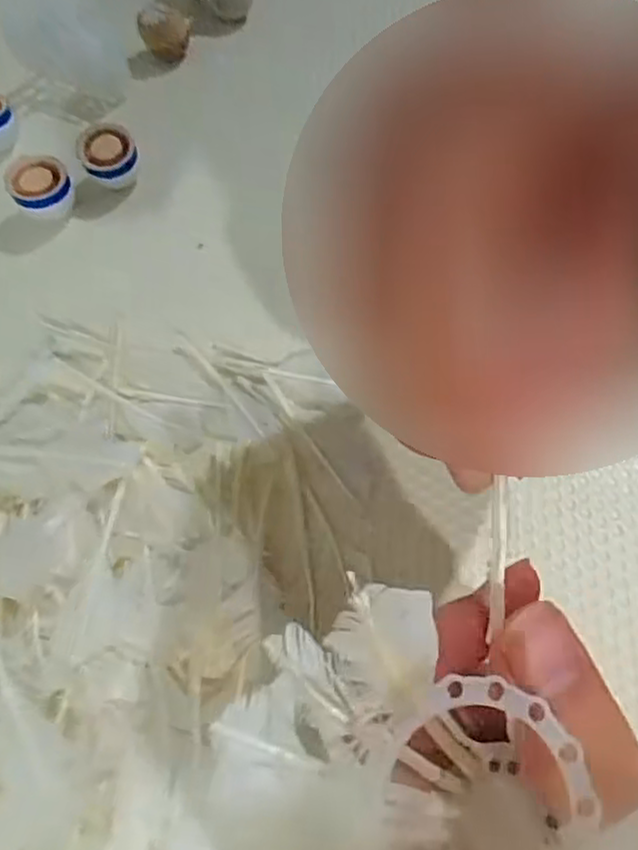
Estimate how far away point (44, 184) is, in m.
0.31
